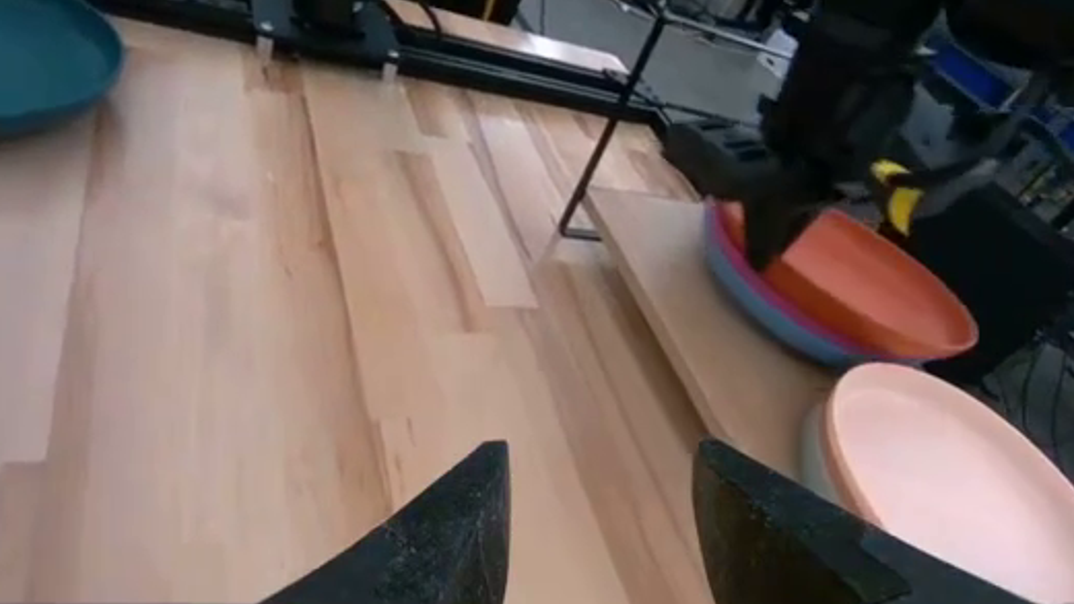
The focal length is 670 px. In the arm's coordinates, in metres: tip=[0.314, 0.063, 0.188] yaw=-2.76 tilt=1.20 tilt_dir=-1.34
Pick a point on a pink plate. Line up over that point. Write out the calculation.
Pink plate: at (943, 477)
Spot straight below the gripper: below the picture
Offset right in the picture ~ 0.289 m
Offset up in the picture ~ 0.164 m
Picture right, in the arm's axes = (cos(yaw), sin(yaw)) = (cos(-2.76), sin(-2.76)) = (-0.928, -0.372)
Picture up, in the arm's axes = (-sin(yaw), cos(yaw)) = (0.372, -0.928)
Move = offset right * picture right + offset up * picture up = 0.289 * (-0.928, -0.372) + 0.164 * (0.372, -0.928) = (-0.207, -0.260) m
New position = tip + move = (0.314, 0.063) + (-0.207, -0.260) = (0.107, -0.197) m
Distance to move = sqrt((-0.207)**2 + (-0.260)**2) = 0.332 m
Lined up before the move (within 0.02 m)? 0.332 >= 0.02, so no
